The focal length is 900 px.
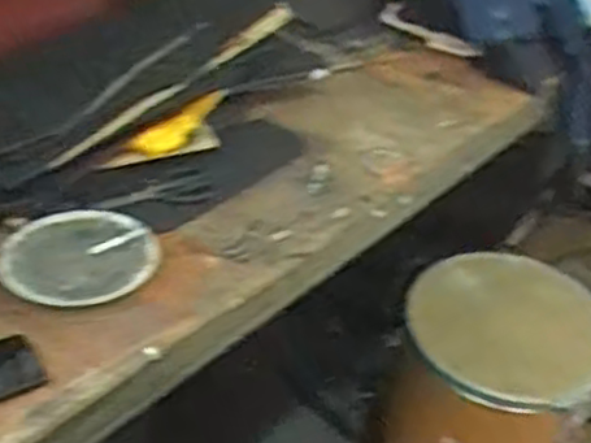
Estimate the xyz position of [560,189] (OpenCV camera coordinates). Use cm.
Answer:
(74.5, -9.1, 250.9)

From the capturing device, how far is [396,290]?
6.657ft

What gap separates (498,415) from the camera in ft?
4.793

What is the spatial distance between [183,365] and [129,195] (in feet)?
0.802

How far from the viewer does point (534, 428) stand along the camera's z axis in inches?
57.62

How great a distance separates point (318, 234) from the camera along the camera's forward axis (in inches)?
45.35

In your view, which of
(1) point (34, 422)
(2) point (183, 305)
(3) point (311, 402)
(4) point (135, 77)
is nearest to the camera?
(1) point (34, 422)

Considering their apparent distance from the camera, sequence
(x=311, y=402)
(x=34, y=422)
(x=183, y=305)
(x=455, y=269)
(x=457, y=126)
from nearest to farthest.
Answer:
(x=34, y=422) → (x=183, y=305) → (x=457, y=126) → (x=455, y=269) → (x=311, y=402)

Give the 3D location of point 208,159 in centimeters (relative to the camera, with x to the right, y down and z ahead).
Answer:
(-11.4, -8.2, 119.0)

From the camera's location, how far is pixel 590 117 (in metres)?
1.726

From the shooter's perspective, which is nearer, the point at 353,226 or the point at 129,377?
the point at 129,377

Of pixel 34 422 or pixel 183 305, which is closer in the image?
pixel 34 422

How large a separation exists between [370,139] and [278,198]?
0.222 meters

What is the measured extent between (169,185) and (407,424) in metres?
0.746

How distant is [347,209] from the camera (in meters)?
1.182

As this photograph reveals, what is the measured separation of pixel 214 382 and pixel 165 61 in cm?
85.9

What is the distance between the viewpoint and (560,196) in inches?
99.84

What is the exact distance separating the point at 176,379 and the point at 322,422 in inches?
33.24

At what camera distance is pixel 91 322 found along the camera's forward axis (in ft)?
3.178

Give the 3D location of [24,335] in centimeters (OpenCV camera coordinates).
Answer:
(-28.0, 11.8, 93.5)

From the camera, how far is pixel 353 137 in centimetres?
133.8

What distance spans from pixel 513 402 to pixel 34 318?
0.817 meters
